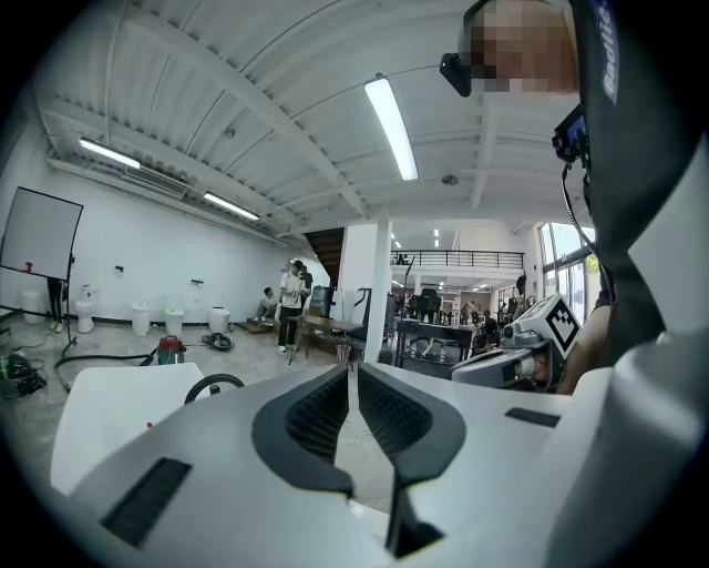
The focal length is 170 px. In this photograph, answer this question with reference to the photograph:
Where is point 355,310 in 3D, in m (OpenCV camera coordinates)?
(0.004, 0.592, 3.660)

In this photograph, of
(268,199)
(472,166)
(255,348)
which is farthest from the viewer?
(268,199)

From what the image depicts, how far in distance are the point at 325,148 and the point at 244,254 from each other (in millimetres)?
3762

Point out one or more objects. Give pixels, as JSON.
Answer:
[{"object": "spout", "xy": [213, 383]}]

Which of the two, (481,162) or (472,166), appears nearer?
(481,162)

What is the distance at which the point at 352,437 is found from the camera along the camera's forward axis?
3.556ft

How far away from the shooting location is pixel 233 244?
388.4cm

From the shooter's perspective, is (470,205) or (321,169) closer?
(321,169)

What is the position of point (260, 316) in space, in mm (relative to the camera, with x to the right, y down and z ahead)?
(-2795, 996, 4561)

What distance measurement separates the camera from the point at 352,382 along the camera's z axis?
211.2 centimetres

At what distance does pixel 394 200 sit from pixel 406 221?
446 mm

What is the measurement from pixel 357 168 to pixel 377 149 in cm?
46.2

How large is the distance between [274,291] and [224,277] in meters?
1.70

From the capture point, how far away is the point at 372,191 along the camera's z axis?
267.6cm

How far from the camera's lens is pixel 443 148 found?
1.52 m

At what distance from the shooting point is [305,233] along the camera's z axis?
14.356ft

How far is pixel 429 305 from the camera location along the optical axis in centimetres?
307.3

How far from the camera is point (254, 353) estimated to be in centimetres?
255.2
